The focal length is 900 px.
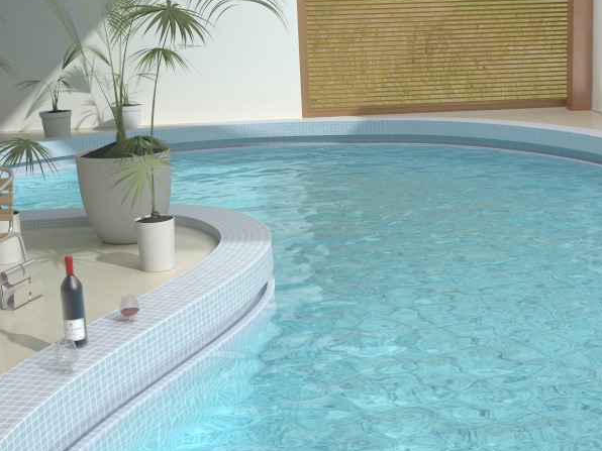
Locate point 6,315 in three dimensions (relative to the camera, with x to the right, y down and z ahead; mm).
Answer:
(-1617, 491, 5139)

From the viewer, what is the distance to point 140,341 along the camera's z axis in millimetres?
4481

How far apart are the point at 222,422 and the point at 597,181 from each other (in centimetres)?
617

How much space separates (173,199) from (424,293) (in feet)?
13.4

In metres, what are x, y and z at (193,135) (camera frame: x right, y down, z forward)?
(-1.46, -1.23, 12.38)

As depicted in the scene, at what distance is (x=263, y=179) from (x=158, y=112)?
363cm

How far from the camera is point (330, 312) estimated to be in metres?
5.65

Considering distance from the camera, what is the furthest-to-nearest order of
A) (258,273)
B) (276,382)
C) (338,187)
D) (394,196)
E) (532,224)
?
1. (338,187)
2. (394,196)
3. (532,224)
4. (258,273)
5. (276,382)

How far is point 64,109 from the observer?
1318cm

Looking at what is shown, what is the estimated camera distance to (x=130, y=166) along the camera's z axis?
5.42m

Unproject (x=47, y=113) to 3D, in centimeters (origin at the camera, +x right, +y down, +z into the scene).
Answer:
(-332, -148, 1207)

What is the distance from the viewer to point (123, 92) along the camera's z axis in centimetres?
1312

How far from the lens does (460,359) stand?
478 cm

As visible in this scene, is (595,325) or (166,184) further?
(166,184)

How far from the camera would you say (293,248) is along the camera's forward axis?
23.5 feet

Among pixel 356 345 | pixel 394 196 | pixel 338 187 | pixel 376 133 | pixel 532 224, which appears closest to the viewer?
pixel 356 345

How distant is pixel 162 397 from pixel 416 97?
1707 cm

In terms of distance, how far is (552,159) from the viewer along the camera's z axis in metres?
10.5

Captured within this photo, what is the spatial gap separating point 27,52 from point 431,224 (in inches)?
301

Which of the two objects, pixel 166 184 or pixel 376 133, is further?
pixel 376 133

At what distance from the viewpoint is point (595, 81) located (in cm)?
1271

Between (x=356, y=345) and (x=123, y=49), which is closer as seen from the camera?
(x=356, y=345)

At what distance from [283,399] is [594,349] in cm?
172
